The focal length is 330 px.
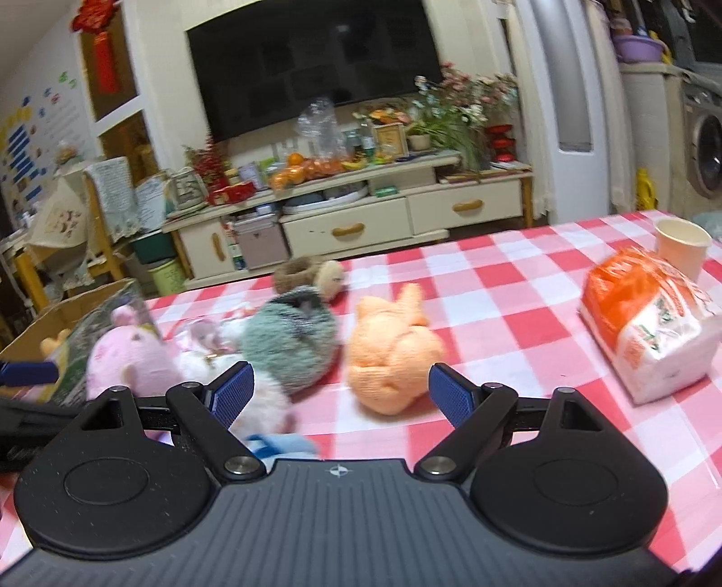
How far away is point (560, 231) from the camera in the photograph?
0.405m

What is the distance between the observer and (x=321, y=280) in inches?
14.48

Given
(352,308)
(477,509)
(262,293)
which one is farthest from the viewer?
(262,293)

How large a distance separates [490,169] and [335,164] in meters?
0.655

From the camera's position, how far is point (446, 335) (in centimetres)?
28.4

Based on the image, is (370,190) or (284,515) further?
(370,190)

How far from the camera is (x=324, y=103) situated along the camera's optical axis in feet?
3.982

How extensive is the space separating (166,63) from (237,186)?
85.5 centimetres

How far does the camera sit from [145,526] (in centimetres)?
3.6

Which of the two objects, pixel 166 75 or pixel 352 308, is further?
pixel 166 75

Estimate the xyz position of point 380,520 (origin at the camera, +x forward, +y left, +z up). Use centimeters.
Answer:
(4.4, -0.6, -3.8)

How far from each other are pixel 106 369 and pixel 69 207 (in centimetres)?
143.4

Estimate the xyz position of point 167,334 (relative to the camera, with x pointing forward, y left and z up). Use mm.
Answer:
(401, 235, -65)

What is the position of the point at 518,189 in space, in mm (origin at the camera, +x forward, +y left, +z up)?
(1206, -714, 396)

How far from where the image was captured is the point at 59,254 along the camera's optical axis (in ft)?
3.935

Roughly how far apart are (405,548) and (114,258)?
1704 mm

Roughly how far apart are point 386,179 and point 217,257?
80.5 centimetres

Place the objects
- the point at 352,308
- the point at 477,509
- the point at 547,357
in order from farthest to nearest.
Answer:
the point at 352,308 → the point at 547,357 → the point at 477,509

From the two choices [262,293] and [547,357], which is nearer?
[547,357]

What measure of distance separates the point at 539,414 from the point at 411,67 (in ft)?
4.983

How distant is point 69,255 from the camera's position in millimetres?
1230

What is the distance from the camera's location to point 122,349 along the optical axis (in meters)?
0.202

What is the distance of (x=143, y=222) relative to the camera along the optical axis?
4.926ft
